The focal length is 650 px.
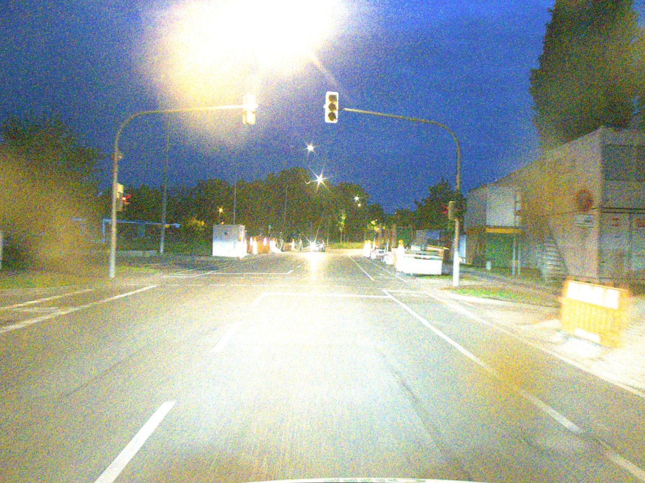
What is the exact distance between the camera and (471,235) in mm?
48707

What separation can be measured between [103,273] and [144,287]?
610cm

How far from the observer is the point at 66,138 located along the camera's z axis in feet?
101

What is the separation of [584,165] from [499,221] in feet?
65.5

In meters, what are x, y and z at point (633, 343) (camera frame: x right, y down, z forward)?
(4.04, 1.27, 8.36)

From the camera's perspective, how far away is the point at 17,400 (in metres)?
6.02

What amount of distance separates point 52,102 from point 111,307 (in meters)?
19.9

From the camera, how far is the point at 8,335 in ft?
32.3

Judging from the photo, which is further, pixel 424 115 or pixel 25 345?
pixel 424 115

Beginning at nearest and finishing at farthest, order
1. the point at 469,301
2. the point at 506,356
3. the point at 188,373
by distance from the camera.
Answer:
the point at 188,373 → the point at 506,356 → the point at 469,301

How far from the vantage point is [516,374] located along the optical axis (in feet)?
24.4

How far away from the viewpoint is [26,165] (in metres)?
30.2

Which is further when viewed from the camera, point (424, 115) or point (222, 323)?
point (424, 115)

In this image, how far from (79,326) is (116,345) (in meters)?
2.05

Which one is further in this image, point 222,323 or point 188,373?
point 222,323

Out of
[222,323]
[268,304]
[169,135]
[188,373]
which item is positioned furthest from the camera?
[169,135]

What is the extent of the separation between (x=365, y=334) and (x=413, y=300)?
6081 millimetres

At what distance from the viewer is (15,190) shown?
82.3 ft

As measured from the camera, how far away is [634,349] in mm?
8221

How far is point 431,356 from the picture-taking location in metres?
8.56

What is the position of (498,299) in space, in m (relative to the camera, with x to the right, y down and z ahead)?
(4.83, 1.51, 17.71)

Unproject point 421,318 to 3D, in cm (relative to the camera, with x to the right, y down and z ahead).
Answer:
(192, 142, 1258)

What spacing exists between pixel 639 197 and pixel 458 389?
1955cm
